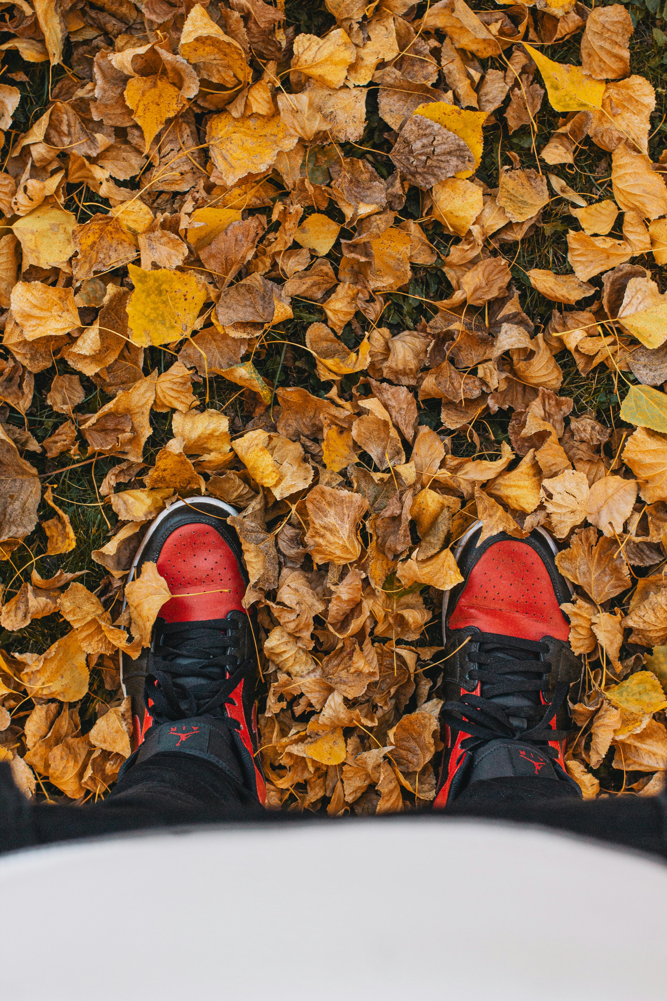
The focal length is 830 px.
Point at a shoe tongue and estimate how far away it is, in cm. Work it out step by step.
Location: (519, 676)
Opposite edges: (501, 641), (523, 729)
Span in pixels = sqrt((523 - 501)^2 + (729 - 641)^2) = 91 px
Actual span: about 7.2 cm
Depth = focal length * actual span / span in pixels = 830 * 7.2 / 91 = 65.7 cm
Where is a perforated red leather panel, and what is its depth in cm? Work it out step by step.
Location: (510, 596)
Opposite edges: (469, 577), (569, 628)
Span in pixels = sqrt((569 - 469)^2 + (628 - 577)^2) = 112 px
Actual span: about 9.1 cm
Depth = focal length * actual span / span in pixels = 830 * 9.1 / 112 = 67.4 cm
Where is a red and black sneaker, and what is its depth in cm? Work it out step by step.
Location: (196, 648)
Opposite edges: (190, 500), (205, 759)
Span in pixels = sqrt((205 - 190)^2 + (759 - 500)^2) = 259 px
Actual span: about 20.6 cm
Depth = focal length * actual span / span in pixels = 830 * 20.6 / 259 = 66.0 cm
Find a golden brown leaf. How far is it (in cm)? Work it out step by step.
Location: (146, 601)
Opposite edges: (142, 646), (151, 563)
Span in pixels = sqrt((151 - 142)^2 + (646 - 563)^2) = 83 px
Actual span: about 6.3 cm
Depth = focal length * actual span / span in pixels = 830 * 6.3 / 83 = 63.0 cm
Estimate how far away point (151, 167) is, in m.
0.641
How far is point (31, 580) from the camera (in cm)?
65.8
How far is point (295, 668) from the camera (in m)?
0.648
